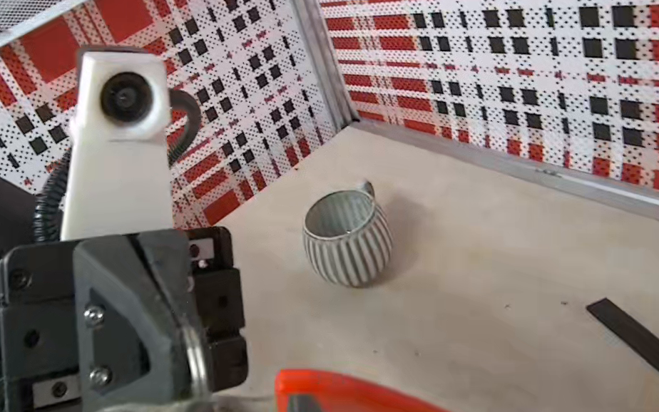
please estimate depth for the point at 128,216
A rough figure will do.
20 centimetres.
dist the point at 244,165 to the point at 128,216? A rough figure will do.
66 centimetres.
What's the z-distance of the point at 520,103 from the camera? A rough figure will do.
66 centimetres.
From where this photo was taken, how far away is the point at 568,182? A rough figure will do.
61 centimetres.
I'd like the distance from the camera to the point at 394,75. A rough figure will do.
79 centimetres.
